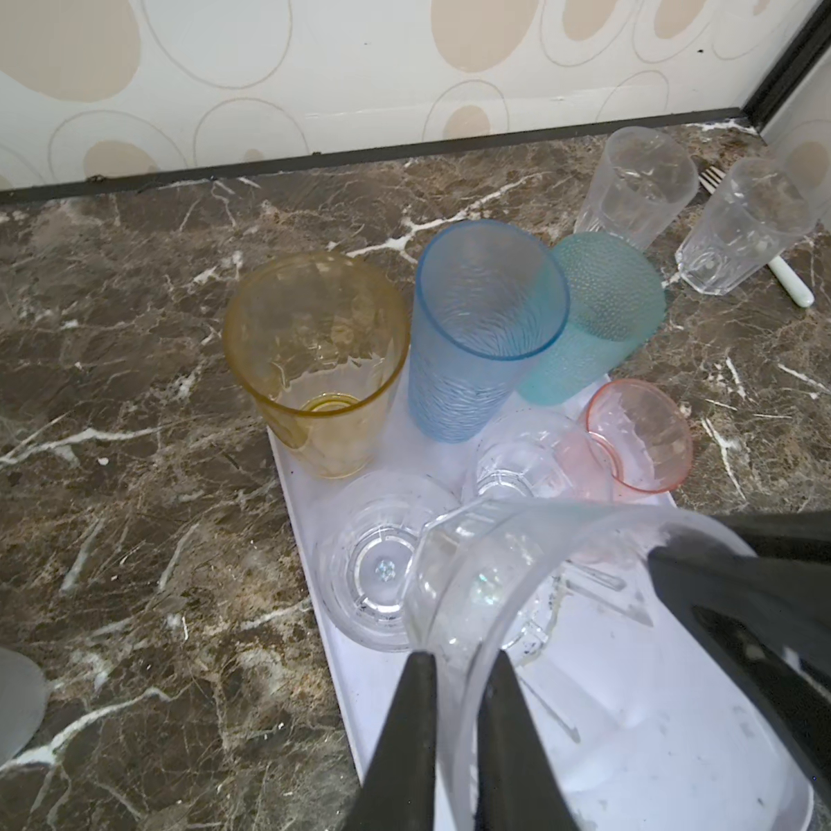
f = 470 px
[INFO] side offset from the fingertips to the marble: left by 10.2 inches
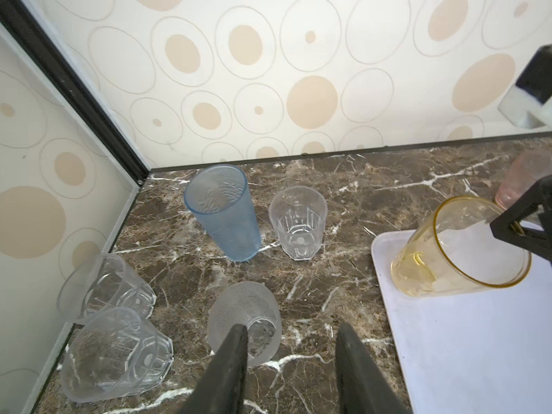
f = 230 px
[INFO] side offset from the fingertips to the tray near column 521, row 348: right by 11.1 inches
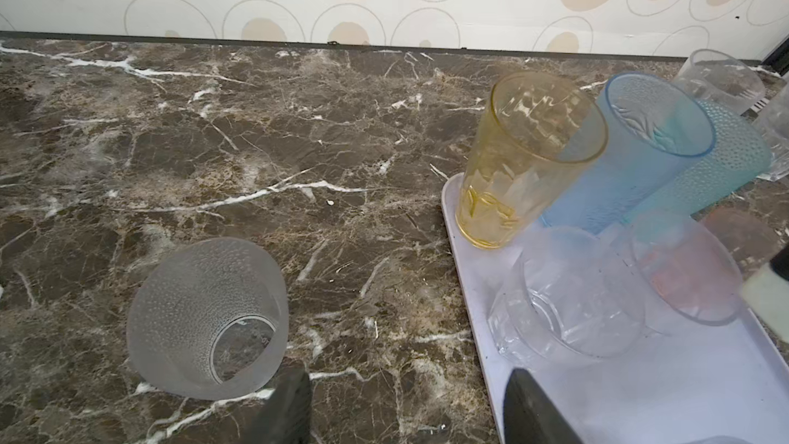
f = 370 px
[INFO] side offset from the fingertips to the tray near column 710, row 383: right by 10.2 inches
